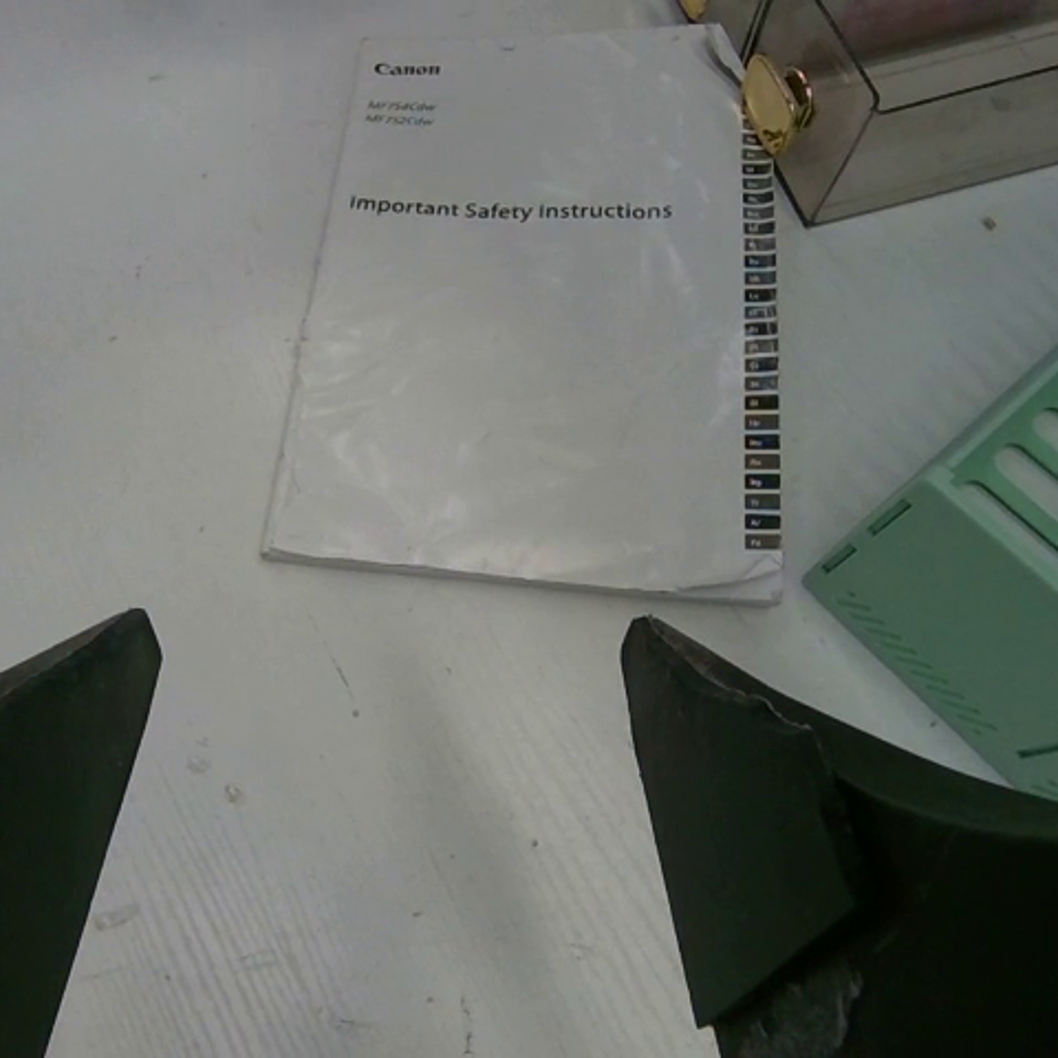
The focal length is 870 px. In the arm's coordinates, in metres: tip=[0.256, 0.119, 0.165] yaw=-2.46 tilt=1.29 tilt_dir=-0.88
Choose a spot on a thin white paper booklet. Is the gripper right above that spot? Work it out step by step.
Thin white paper booklet: at (521, 331)
Spot straight below the gripper: (408, 767)
Offset right in the picture ≈ 0.042 m
Offset up in the picture ≈ 0.164 m
Picture right, in the arm's axes = (cos(yaw), sin(yaw)) = (cos(-2.46), sin(-2.46)) = (-0.777, -0.630)
Picture up, in the arm's axes = (-sin(yaw), cos(yaw)) = (0.630, -0.777)
Move = offset right × picture right + offset up × picture up = 0.042 × (-0.777, -0.630) + 0.164 × (0.630, -0.777) = (0.071, -0.154) m
New position = tip + move = (0.256, 0.119) + (0.071, -0.154) = (0.327, -0.035) m
Length of the move = √(0.071² + (-0.154)²) = 0.170 m
Lined up (within 0.02 m)? 0.170 ≥ 0.02, so no
